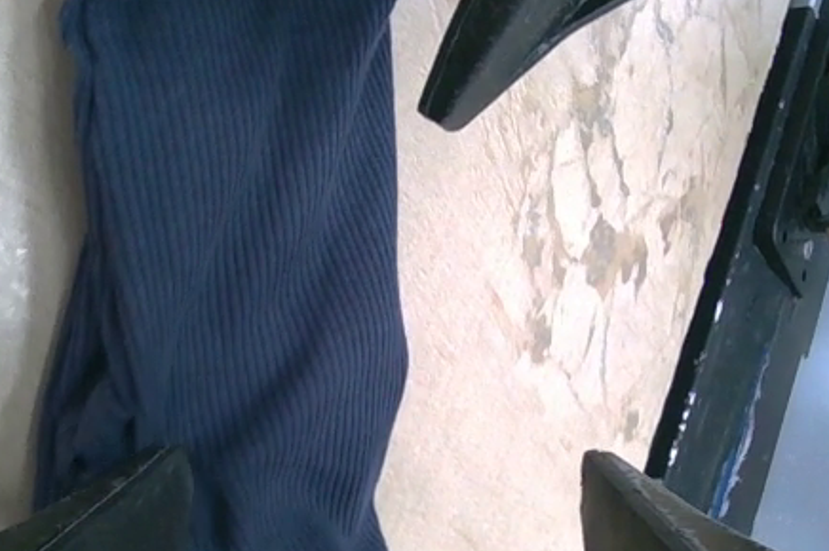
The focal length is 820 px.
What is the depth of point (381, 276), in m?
0.18
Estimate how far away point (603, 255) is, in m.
0.30
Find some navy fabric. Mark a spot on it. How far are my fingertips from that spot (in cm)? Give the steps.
Where the fingertips would meet: pixel (382, 464), depth ≈ 14.8 cm
Navy fabric: pixel (231, 354), depth ≈ 15.9 cm
Ahead = object depth - fingertip depth = 15.9 - 14.8 = 1.1 cm
Right of the fingertips ≈ -3.0 cm
Down from the fingertips ≈ -1.9 cm
Straight-line distance = √(ahead² + right² + down²) = √(1.1² + (-3.0)² + (-1.9)²) = 3.7 cm
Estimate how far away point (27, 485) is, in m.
0.15
